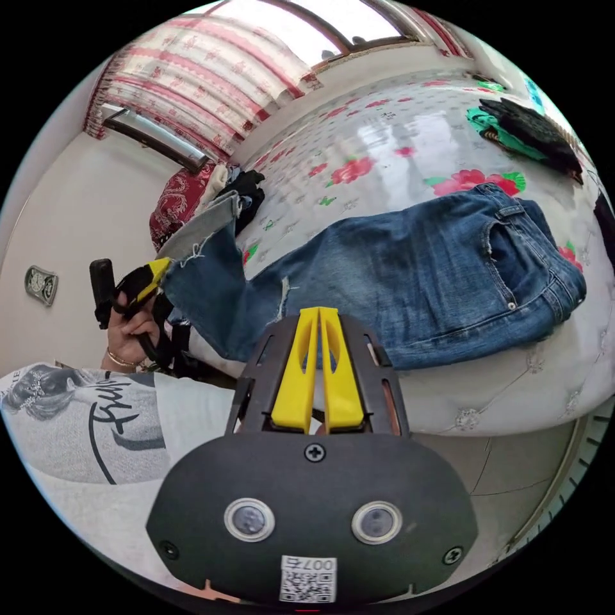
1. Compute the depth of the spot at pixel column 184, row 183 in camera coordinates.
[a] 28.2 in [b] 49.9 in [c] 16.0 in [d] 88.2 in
b
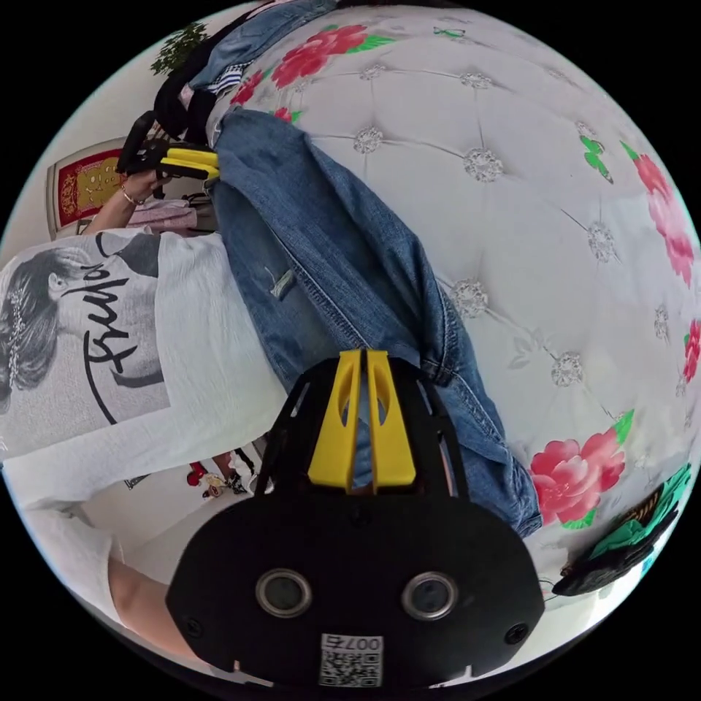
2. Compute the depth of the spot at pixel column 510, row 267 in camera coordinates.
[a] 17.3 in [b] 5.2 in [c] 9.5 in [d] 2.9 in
b
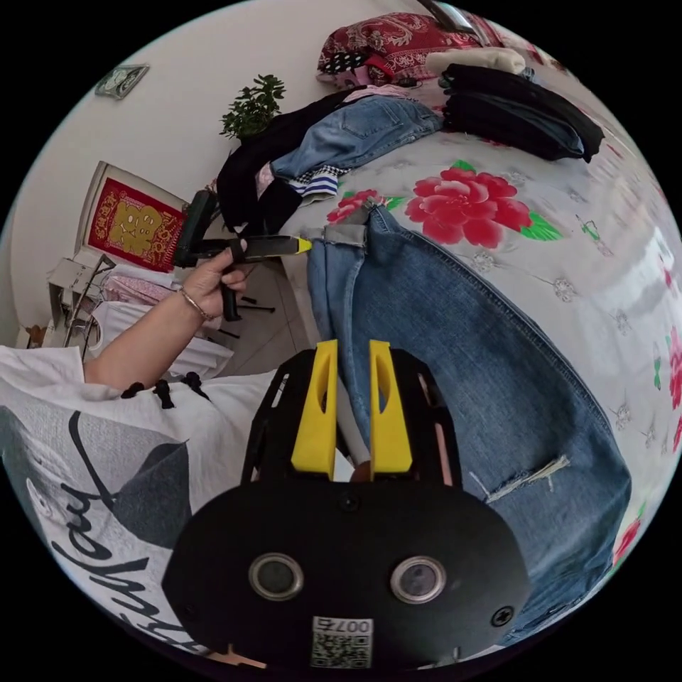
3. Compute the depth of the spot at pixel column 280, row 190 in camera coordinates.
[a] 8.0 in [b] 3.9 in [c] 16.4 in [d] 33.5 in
c
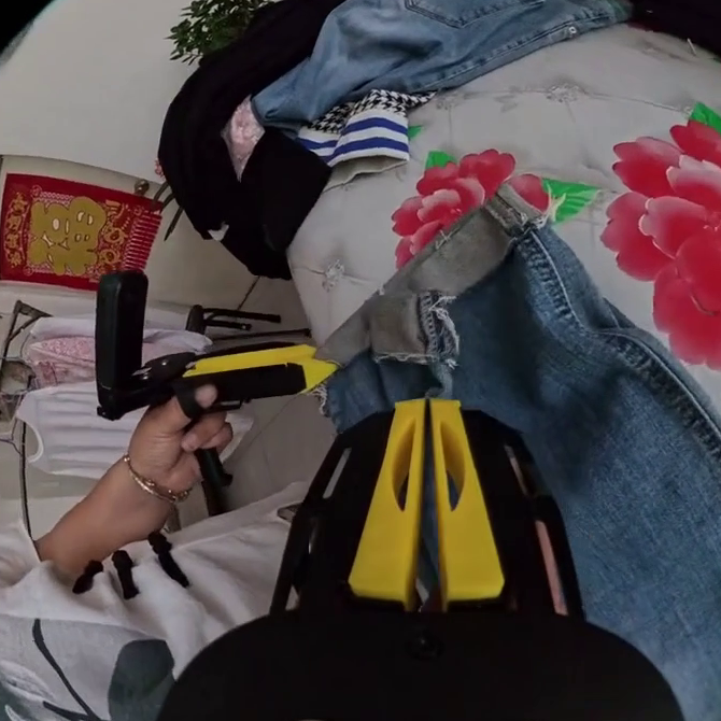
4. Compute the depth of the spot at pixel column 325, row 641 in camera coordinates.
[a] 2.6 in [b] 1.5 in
b
